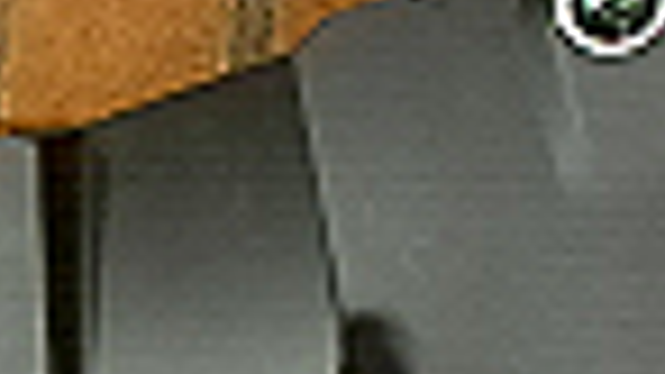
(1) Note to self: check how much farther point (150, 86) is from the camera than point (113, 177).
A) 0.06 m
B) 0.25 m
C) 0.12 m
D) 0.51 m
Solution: B
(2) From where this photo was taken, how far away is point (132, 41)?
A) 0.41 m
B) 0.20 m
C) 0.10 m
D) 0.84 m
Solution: D
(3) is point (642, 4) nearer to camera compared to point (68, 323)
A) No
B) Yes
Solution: B
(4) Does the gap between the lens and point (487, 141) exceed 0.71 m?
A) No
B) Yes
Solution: A
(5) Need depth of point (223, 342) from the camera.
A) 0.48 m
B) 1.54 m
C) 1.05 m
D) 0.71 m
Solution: A
